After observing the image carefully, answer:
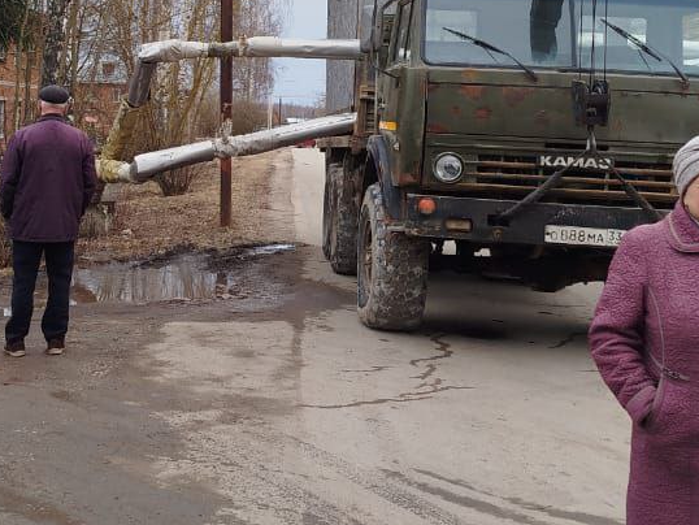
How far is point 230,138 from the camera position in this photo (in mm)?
14387

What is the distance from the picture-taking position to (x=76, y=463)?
212 inches

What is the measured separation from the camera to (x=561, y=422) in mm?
6830

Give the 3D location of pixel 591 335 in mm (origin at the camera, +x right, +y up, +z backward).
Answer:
(656, -193, -3400)

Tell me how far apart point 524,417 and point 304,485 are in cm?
195

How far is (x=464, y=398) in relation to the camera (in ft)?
23.8

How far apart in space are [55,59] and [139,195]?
10.0 meters

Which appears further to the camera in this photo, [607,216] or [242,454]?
[607,216]

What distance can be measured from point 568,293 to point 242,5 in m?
14.3

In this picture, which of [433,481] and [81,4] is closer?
[433,481]

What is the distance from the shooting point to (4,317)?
9.16m

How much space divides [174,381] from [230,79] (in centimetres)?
972

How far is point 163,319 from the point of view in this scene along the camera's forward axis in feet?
31.1

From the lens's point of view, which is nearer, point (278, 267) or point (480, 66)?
point (480, 66)

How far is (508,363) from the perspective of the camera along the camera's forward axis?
8415 millimetres

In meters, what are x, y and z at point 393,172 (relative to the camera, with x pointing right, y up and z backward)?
(0.30, 0.65, -8.44)

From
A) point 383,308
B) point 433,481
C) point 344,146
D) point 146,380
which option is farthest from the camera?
point 344,146

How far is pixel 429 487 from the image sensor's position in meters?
5.46

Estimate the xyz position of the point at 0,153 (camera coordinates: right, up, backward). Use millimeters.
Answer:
(-4534, 1387, -14692)

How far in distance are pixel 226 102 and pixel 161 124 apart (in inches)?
244

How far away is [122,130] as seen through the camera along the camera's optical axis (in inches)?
568

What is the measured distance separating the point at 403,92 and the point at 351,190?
3.49 metres

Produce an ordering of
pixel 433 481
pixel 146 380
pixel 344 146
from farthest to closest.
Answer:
pixel 344 146 > pixel 146 380 > pixel 433 481
